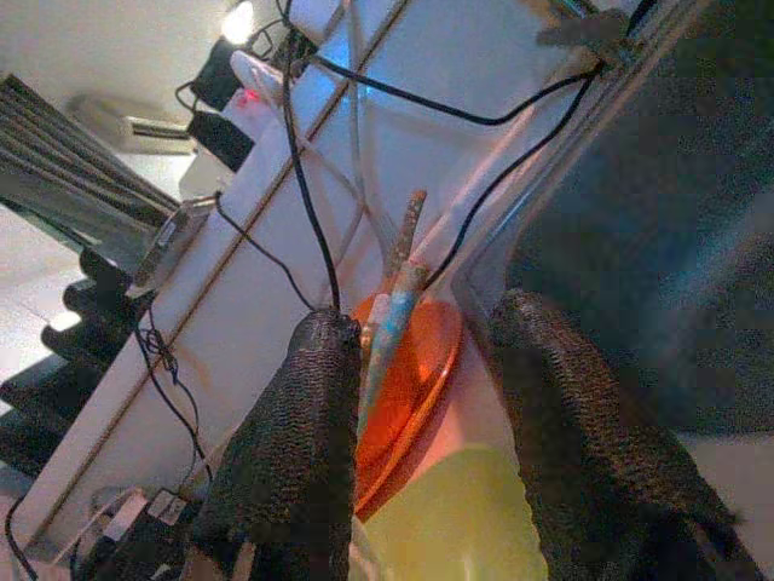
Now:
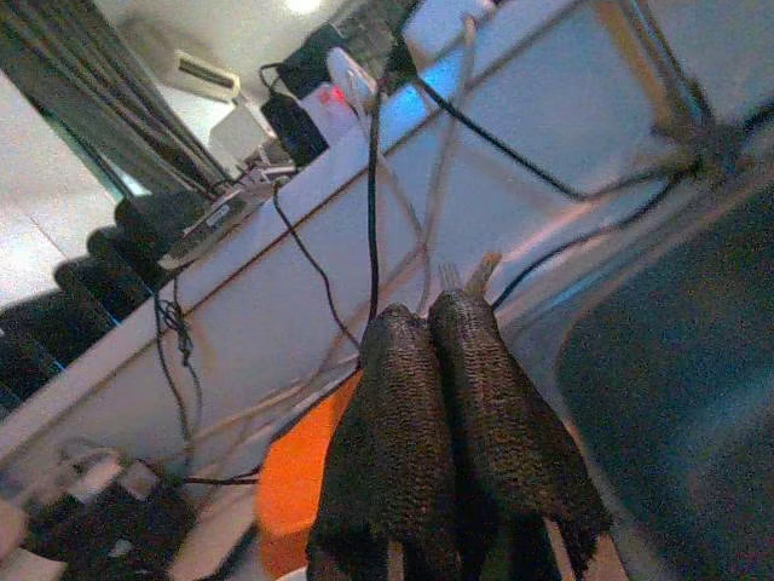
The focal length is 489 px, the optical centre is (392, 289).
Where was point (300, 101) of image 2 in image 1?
[221, 112]
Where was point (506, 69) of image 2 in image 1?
[397, 25]
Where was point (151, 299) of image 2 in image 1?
[133, 333]
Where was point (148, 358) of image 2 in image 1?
[147, 393]
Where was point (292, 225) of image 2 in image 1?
[242, 228]
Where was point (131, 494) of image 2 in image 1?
[161, 522]
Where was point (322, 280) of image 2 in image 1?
[283, 271]
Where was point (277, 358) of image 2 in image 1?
[265, 358]
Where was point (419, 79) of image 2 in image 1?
[316, 56]
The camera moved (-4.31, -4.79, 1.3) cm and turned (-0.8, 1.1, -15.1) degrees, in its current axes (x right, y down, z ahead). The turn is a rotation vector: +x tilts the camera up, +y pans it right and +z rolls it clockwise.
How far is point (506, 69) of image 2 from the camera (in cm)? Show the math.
Same point in image 1: (397, 25)
Lens distortion: small
Corrected for the turn = (397, 25) rotated by (0.8, -1.1, 15.1) degrees = (458, 26)
Shift in x = 458 - 506 = -48 px
Pixels from centre = 458 - 392 = 66 px
Depth = (focal length * move right - pixels from centre * move ahead) / shift = (489 * (-4.31) - 66 * 1.3) / (-48) = (-2107.59 - 85.8) / (-48) = -2193.39 / (-48) = 45.7 cm
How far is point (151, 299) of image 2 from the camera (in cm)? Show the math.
Same point in image 1: (133, 333)
Lens distortion: small
Corrected for the turn = (133, 333) rotated by (0.8, -1.1, 15.1) degrees = (119, 256)
Shift in y = 256 - 299 = -43 px
Pixels from centre = 256 - 289 = -33 px
Depth = (focal length * move down - pixels from centre * move ahead) / shift = (489 * (-4.79) - (-33) * 1.3) / (-43) = (-2342.31 - (-42.9)) / (-43) = -2299.41 / (-43) = 53.5 cm
